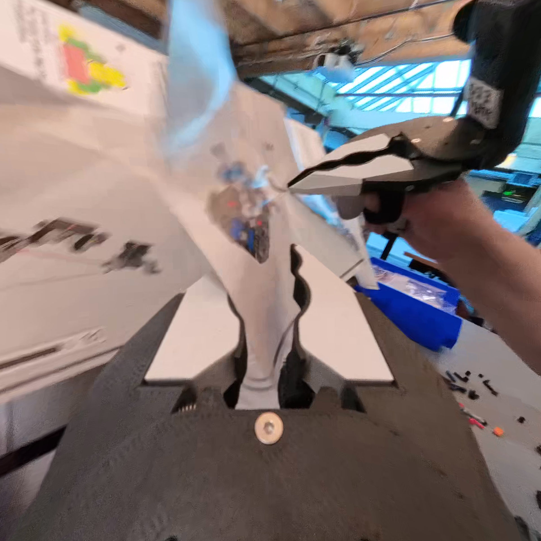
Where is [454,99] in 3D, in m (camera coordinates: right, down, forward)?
(3.922, -3.641, 4.827)

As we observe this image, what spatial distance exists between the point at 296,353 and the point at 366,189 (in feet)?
0.56

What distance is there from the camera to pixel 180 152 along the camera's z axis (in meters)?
0.10

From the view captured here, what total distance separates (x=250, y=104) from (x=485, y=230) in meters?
0.28

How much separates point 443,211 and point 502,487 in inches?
14.33

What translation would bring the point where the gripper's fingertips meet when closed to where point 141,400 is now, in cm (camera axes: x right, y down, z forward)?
(-3.3, 4.9, -9.4)

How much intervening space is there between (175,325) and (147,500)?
0.151ft

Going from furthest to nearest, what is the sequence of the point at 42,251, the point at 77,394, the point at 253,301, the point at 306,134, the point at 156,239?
1. the point at 306,134
2. the point at 77,394
3. the point at 156,239
4. the point at 42,251
5. the point at 253,301

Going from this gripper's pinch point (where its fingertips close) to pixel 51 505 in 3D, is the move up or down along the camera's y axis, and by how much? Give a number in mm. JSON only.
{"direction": "down", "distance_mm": 59}

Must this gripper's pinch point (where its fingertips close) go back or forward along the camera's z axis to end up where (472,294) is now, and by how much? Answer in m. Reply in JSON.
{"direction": "forward", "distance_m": 0.096}

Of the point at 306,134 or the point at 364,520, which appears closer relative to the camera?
the point at 364,520

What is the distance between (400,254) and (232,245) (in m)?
2.90

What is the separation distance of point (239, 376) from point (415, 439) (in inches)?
1.97

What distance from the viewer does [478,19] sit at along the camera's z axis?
146mm

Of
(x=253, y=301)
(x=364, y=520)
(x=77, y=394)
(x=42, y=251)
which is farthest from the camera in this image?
(x=77, y=394)

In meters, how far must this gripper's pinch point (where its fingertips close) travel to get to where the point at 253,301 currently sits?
0.05

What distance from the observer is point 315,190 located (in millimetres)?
208

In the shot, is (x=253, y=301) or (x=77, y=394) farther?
(x=77, y=394)

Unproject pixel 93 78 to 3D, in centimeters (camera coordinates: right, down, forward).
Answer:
(-15.2, -16.4, 19.4)

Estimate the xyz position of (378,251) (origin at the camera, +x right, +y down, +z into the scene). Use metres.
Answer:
(1.207, -0.209, 2.529)

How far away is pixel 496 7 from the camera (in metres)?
0.13

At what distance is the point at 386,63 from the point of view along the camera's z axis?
3.74m

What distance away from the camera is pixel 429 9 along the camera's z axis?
3138 mm

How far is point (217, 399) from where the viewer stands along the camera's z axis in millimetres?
58

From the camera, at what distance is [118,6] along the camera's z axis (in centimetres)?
455.1

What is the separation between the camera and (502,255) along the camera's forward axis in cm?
21.5

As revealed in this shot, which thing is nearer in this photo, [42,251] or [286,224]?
[42,251]
